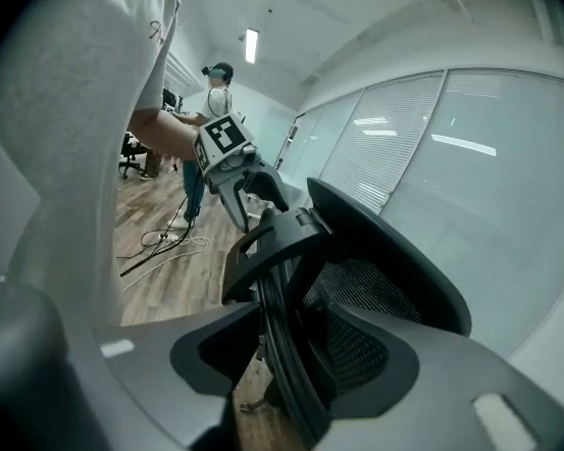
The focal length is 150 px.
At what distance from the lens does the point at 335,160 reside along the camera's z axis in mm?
1723

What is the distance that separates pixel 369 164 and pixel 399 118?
19.51 inches

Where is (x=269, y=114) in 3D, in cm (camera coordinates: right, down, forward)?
(-40.5, -323.8, 401.3)

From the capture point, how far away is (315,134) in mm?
2522

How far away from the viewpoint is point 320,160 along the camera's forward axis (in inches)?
81.43

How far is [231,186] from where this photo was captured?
0.253 meters

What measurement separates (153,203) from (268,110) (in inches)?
156.06

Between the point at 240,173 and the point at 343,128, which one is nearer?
the point at 240,173

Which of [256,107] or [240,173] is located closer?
[240,173]

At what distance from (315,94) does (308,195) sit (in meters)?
3.007

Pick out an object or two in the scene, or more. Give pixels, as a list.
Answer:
- frame rib [285, 352]

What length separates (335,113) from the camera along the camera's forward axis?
2.038 m

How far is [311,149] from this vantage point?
8.189ft

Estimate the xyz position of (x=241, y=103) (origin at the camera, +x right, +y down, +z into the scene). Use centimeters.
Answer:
(-120.5, -344.2, 371.8)

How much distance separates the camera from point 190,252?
4.512ft

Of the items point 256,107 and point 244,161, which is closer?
point 244,161

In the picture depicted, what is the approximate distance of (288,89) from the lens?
3706 mm

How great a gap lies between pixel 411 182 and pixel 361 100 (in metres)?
1.451
